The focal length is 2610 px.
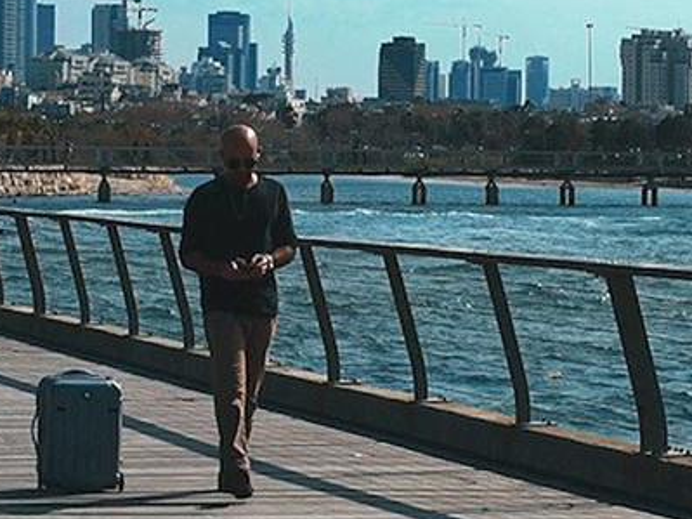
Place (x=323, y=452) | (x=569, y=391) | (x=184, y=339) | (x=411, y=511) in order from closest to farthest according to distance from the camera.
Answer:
(x=411, y=511)
(x=323, y=452)
(x=184, y=339)
(x=569, y=391)

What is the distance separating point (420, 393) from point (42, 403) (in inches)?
156

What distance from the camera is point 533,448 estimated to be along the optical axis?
15.7 m

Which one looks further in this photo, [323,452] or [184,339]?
[184,339]

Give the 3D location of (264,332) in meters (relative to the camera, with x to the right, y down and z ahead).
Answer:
(-0.45, 0.40, 14.26)

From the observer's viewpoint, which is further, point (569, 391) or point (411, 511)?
point (569, 391)

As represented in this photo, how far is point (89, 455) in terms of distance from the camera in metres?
13.9

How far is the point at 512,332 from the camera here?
1627cm

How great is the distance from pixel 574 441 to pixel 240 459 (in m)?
2.37

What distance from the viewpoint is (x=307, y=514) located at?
44.1 feet

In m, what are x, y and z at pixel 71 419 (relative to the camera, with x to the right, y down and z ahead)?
(-1.46, 0.85, 13.96)

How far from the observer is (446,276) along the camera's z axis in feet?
102

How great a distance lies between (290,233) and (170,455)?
2.27 metres

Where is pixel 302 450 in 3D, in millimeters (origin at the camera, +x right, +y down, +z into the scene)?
(-272, 1198, 16399)

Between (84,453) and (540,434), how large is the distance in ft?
9.90

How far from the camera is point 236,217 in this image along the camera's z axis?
46.1 feet

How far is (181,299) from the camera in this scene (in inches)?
875

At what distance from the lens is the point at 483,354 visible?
3162 centimetres

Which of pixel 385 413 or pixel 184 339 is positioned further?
pixel 184 339

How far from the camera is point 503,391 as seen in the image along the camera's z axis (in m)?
32.8

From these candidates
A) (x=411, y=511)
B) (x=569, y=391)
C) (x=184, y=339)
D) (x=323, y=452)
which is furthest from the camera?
(x=569, y=391)

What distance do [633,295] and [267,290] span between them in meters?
2.13

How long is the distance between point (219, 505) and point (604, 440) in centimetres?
273
